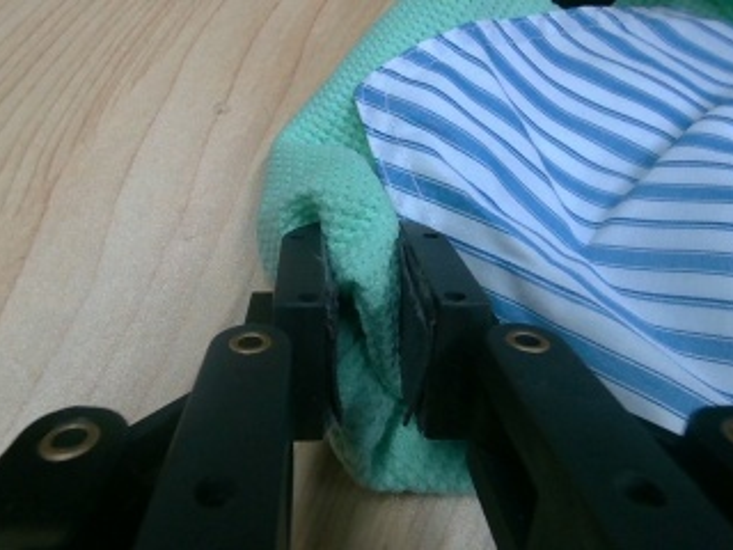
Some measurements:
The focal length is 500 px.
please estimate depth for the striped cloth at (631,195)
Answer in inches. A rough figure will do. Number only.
4
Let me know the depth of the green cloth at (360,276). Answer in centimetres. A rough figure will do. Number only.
8
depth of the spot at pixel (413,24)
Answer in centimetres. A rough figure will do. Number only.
12
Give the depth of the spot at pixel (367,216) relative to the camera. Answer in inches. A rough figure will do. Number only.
4
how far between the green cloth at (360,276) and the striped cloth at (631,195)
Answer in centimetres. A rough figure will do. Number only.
7
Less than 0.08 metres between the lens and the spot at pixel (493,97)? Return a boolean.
false
